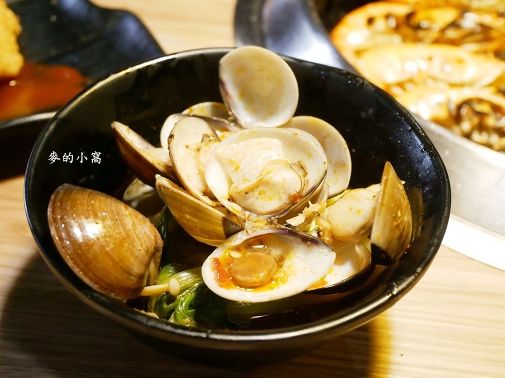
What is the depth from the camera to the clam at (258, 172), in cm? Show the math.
Edges: (204, 171), (327, 171)
Actual size parallel to the image plane: about 4.2 cm
Size in pixels = 327 - 204 = 123 px
Focal length: about 730 px
Distance from the camera = focal length * actual size / size in pixels = 730 * 4.2 / 123 = 24.9 cm
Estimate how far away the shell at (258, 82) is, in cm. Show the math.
Edges: (255, 46), (255, 127)
Actual size parallel to the image plane: about 3.1 cm
Size in pixels = 127 - 46 = 81 px
Distance from the camera = focal length * actual size / size in pixels = 730 * 3.1 / 81 = 27.9 cm
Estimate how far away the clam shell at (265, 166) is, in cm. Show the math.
Edges: (204, 170), (327, 170)
Actual size parallel to the image plane: about 4.2 cm
Size in pixels = 327 - 204 = 123 px
Distance from the camera = focal length * actual size / size in pixels = 730 * 4.2 / 123 = 24.9 cm
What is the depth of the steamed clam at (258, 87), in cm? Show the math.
Edges: (258, 46), (258, 127)
Actual size parallel to the image plane: about 3.1 cm
Size in pixels = 127 - 46 = 81 px
Distance from the camera = focal length * actual size / size in pixels = 730 * 3.1 / 81 = 27.9 cm
